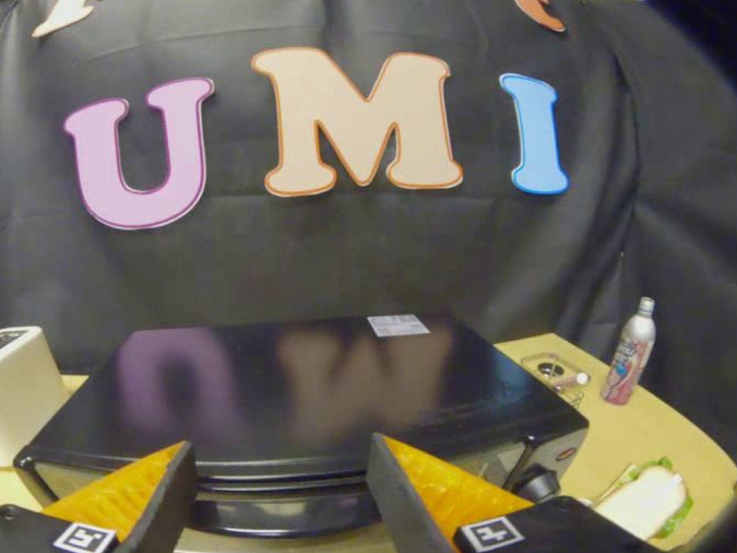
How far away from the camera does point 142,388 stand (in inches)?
7.29

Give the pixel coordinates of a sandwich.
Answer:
[648,497]

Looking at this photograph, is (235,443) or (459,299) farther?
(459,299)

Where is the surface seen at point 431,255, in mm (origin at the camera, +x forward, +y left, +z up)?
(652, -117, 46)

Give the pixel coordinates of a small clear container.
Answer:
[557,374]

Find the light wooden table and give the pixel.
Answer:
(631,437)

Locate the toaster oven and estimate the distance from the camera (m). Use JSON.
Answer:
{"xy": [293, 410], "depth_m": 0.179}

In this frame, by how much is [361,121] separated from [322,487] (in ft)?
1.91

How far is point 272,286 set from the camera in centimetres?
58.6

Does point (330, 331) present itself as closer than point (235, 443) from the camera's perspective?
No

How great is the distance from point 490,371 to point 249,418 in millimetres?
160

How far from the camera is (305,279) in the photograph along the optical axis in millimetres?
599

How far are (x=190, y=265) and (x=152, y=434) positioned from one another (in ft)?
1.49

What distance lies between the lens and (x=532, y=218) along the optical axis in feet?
2.28

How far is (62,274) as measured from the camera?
1.571 ft

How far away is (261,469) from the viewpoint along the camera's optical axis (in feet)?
0.43

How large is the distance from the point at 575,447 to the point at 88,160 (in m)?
0.75

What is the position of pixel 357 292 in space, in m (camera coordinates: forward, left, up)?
(0.629, 0.019, -0.031)

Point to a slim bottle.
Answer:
[631, 350]

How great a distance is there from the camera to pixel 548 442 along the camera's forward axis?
6.09 inches

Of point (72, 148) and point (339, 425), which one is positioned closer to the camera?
point (339, 425)

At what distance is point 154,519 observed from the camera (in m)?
0.06
